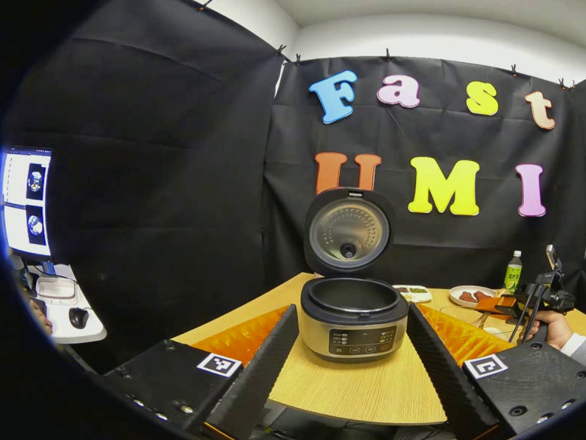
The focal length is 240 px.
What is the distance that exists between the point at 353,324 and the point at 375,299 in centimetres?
15.4

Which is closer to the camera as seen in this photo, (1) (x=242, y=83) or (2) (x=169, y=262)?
(2) (x=169, y=262)

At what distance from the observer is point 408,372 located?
33.2cm

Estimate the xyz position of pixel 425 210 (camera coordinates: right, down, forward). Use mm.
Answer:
(553, -43, 880)

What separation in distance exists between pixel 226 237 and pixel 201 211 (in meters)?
0.172

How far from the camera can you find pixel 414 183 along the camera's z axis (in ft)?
2.950

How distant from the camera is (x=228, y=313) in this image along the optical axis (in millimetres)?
596

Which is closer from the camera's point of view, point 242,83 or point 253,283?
point 242,83

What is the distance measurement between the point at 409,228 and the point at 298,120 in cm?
78.4

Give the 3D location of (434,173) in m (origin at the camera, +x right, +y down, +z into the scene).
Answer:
(0.596, -0.229, 0.859)

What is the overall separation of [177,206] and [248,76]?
2.367 ft

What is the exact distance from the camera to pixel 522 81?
557 millimetres

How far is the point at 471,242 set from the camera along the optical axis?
2.561 feet

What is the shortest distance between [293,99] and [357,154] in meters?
0.489

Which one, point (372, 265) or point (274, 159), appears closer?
point (372, 265)

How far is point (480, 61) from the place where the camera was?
0.666 metres

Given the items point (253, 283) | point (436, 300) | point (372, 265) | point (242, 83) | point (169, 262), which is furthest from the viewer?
point (253, 283)

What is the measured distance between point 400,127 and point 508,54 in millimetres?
967

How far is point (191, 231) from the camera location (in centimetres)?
86.8

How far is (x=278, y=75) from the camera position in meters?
1.043

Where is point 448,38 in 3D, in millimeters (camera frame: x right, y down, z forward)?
(792, -1245, 750)

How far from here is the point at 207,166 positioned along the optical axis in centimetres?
88.5

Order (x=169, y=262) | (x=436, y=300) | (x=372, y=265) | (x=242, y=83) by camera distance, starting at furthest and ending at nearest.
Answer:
(x=242, y=83) > (x=169, y=262) > (x=436, y=300) > (x=372, y=265)
